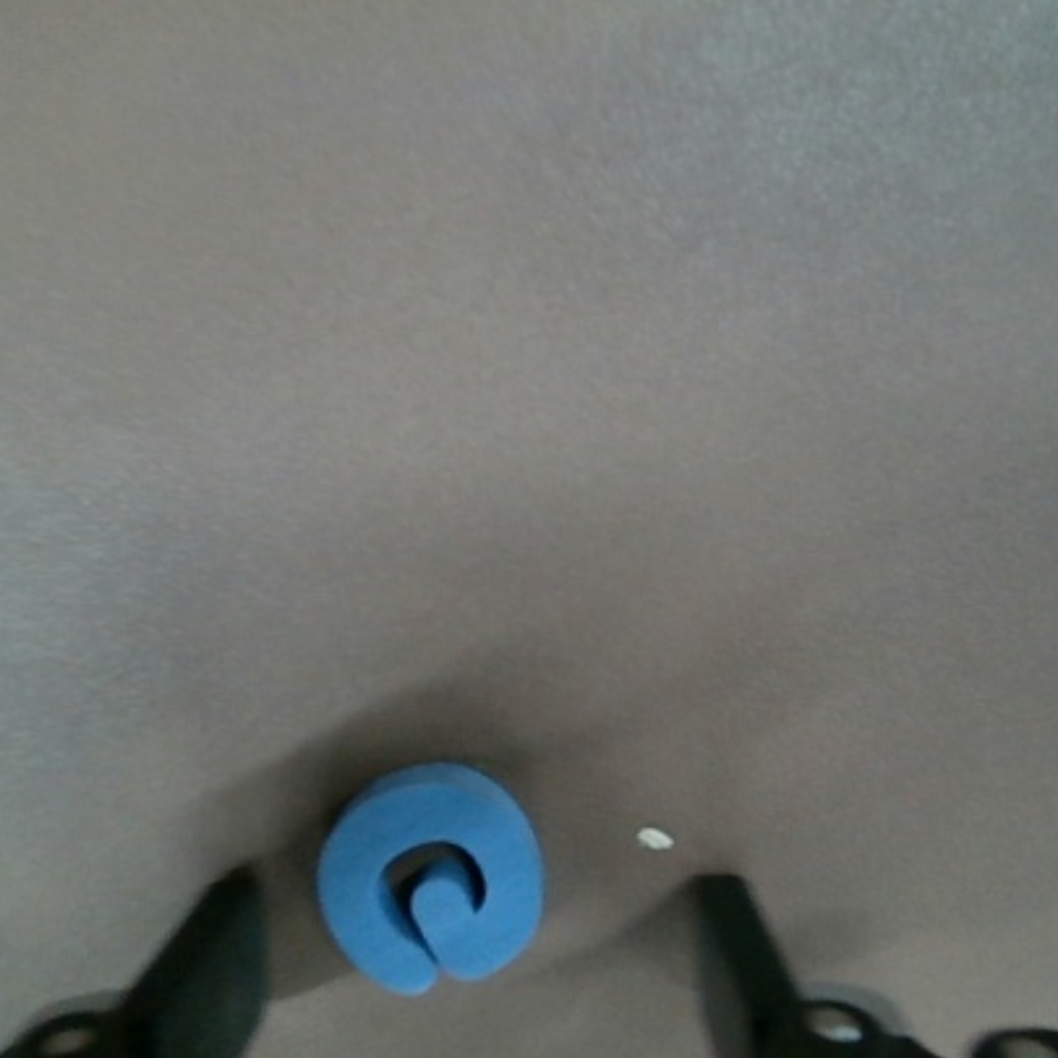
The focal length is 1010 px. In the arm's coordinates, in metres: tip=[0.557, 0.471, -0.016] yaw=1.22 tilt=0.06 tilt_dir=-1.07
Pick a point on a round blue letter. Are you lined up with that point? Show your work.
Round blue letter: pixel (432, 876)
Where the gripper would land: (478, 912)
Offset right in the picture ≈ -0.004 m
Offset up in the picture ≈ 0.018 m
Picture right, in the arm's axes = (cos(yaw), sin(yaw)) = (cos(1.22), sin(1.22)) = (0.344, 0.939)
Picture up, in the arm's axes = (-sin(yaw), cos(yaw)) = (-0.939, 0.344)
Move = offset right * picture right + offset up * picture up = -0.004 * (0.344, 0.939) + 0.018 * (-0.939, 0.344) = (-0.018, 0.002) m
New position = tip + move = (0.557, 0.471) + (-0.018, 0.002) = (0.539, 0.473) m
Length of the move = sqrt((-0.018)^2 + 0.002^2) = 0.018 m
Lined up (within 0.02 m)? 0.018 < 0.02, so yes
